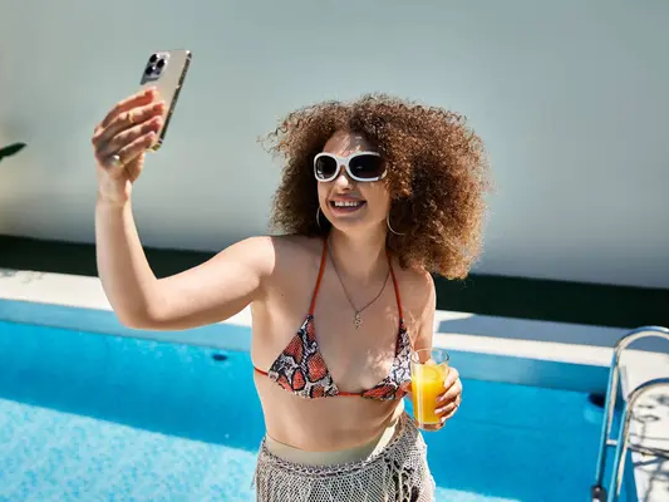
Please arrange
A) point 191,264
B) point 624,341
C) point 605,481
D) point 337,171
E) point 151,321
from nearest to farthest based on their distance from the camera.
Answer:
point 151,321
point 337,171
point 624,341
point 605,481
point 191,264

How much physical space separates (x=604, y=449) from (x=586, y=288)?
3.62m

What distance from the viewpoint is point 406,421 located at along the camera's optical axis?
6.87 ft

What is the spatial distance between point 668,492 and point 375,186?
6.81ft

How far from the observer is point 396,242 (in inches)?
82.3

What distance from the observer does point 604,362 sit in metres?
4.33

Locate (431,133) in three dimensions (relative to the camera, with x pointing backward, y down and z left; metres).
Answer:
(-2.01, -0.35, -0.29)

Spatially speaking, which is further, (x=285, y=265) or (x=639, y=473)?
(x=639, y=473)

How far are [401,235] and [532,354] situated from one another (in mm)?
2721

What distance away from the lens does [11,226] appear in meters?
8.20

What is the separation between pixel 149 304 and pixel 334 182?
0.64m

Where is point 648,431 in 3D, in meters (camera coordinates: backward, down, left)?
(-3.47, 0.92, -1.61)

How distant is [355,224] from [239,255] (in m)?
0.32

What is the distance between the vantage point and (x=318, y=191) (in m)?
2.03

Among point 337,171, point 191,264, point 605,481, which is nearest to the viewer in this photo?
point 337,171

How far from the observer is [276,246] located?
1836 millimetres

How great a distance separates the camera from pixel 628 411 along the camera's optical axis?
2.46m

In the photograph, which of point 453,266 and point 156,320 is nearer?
point 156,320

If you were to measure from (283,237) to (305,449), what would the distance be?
594 mm

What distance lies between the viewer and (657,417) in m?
3.62

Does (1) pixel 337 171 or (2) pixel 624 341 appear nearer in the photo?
(1) pixel 337 171

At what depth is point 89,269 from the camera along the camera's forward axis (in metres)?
6.58

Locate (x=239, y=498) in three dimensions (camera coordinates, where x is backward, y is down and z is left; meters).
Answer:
(-4.00, 1.47, 0.57)
